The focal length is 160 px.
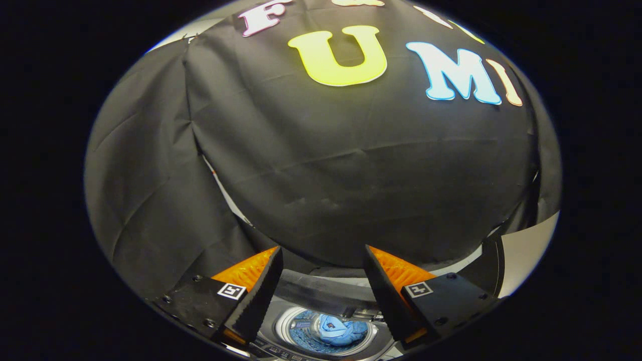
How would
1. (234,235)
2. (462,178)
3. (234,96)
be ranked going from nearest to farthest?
(234,96) < (462,178) < (234,235)

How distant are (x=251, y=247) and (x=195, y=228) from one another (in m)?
0.309

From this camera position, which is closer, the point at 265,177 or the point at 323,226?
the point at 265,177

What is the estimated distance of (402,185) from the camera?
2.009 feet

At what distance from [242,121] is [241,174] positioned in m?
0.237

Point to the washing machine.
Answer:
(281, 321)

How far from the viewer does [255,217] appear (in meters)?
0.701

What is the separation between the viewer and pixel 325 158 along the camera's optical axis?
0.608m

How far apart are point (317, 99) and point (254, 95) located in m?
0.236

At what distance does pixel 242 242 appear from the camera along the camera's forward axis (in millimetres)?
664

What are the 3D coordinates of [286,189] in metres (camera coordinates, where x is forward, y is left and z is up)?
(0.664, 0.163, -0.012)

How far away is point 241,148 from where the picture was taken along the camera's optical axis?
55.3cm

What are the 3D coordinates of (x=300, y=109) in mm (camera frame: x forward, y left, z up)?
(518, 89, 316)

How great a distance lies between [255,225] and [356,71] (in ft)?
2.840

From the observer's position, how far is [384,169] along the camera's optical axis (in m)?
0.600

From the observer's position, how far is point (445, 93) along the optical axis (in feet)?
1.205

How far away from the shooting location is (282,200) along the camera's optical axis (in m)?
0.680

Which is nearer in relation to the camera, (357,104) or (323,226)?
(357,104)
